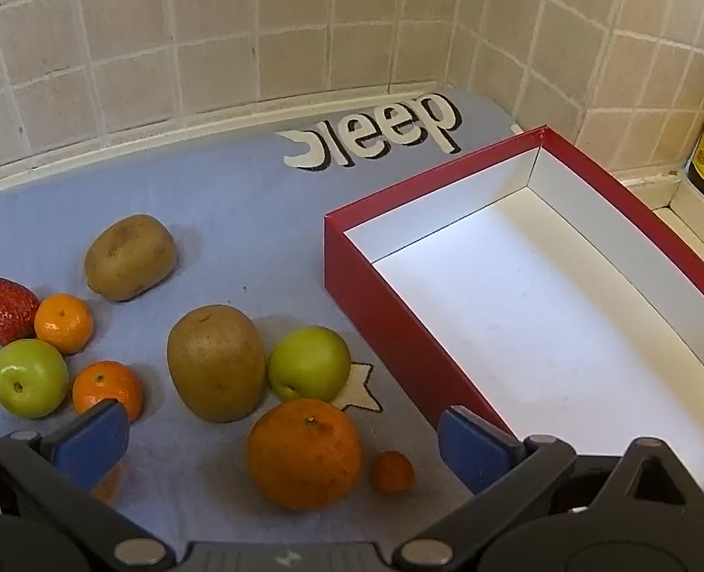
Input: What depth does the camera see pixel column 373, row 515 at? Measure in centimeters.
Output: 24.6 cm
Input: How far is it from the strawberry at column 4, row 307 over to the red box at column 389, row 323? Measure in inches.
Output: 9.7 in
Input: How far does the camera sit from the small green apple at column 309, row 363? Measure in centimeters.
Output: 26.4 cm
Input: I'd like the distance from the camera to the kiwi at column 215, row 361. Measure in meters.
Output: 0.241 m
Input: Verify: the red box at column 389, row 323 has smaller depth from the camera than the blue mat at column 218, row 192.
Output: yep
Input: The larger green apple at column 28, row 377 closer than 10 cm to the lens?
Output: nope
